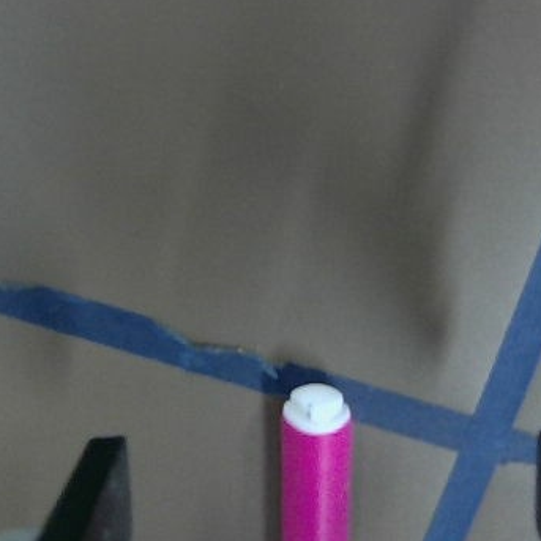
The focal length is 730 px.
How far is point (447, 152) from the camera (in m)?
0.164
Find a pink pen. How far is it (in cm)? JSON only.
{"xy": [316, 485], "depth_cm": 16.6}
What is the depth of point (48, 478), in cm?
18.1
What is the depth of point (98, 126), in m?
0.163
